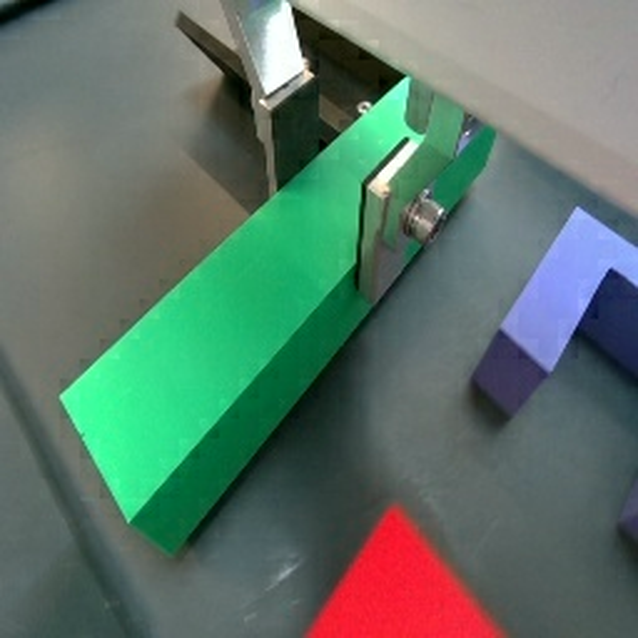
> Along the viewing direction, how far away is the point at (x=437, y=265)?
The range from the camera to the point at (x=437, y=265) is 0.191 meters.
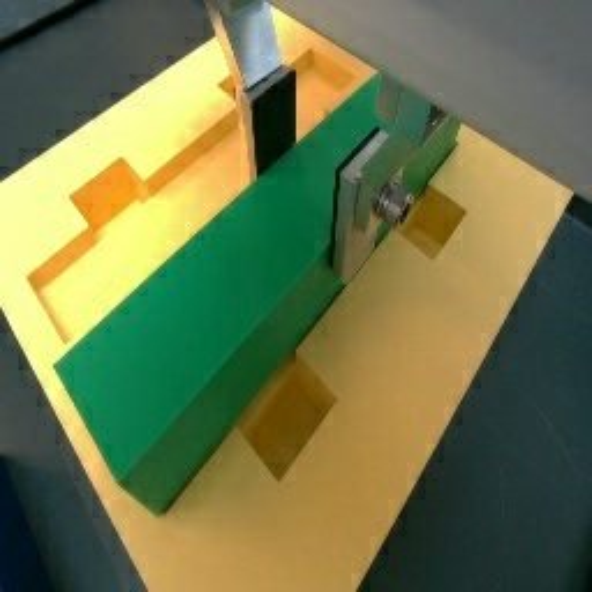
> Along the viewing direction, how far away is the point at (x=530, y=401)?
The range from the camera to the point at (x=530, y=401) is 0.194 meters.
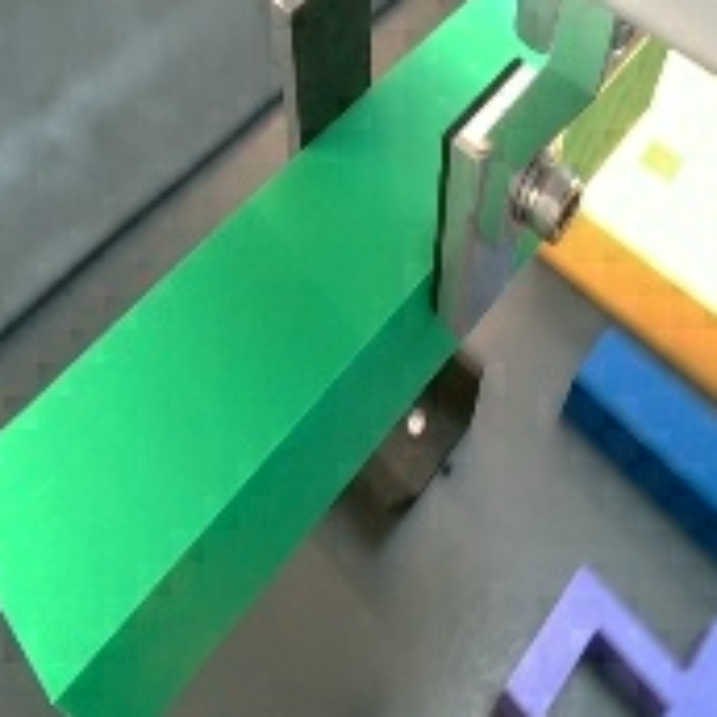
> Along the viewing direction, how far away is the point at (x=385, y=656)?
The range from the camera to the point at (x=385, y=656) is 0.356 meters.
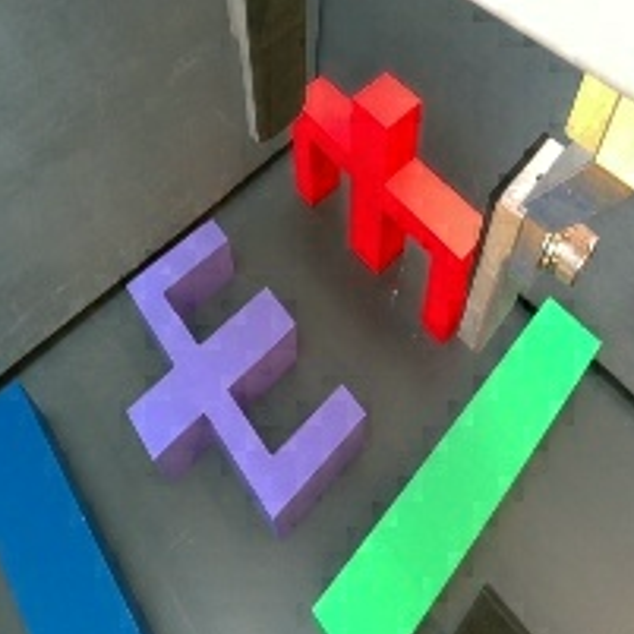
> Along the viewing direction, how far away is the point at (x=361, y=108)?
The range from the camera to the point at (x=361, y=108) is 0.288 meters.
